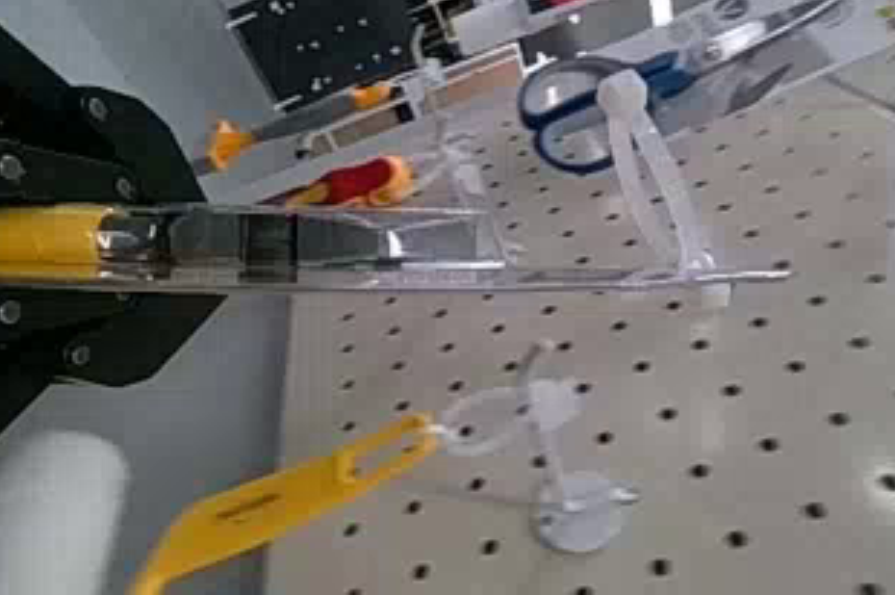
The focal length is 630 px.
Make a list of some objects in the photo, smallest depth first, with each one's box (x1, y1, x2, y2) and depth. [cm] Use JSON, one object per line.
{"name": "yellow plastic tag", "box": [133, 416, 436, 595], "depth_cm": 19.5}
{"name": "white plastic hook", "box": [430, 341, 638, 552], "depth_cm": 24.0}
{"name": "orange handled tool", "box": [193, 81, 396, 173], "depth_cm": 48.4}

